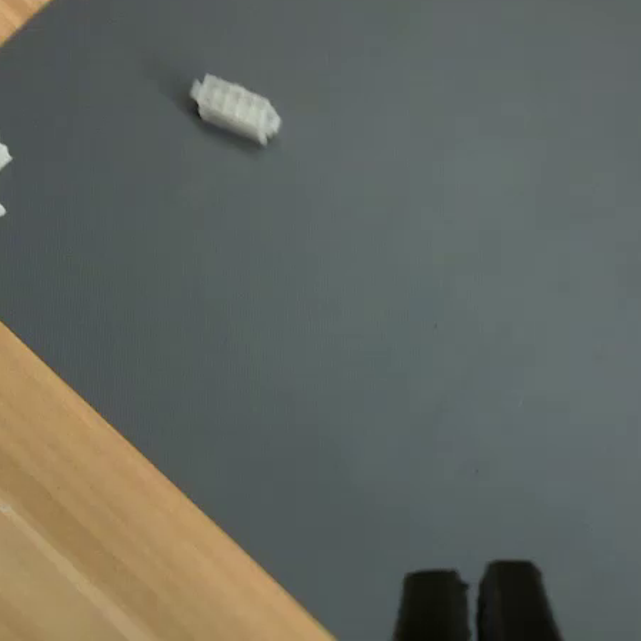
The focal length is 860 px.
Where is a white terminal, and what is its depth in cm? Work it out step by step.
Pixel: (227, 104)
Opposite edges: (227, 128), (243, 89)
Size in pixels = √((243 − 227)² + (128 − 89)²) = 42 px
Physical size ≈ 1.5 cm
Distance = focal length × physical size / size in pixels = 860 × 1.5 / 42 = 30.7 cm
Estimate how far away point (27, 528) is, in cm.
30.7
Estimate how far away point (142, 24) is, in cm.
31.7
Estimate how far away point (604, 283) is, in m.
0.34
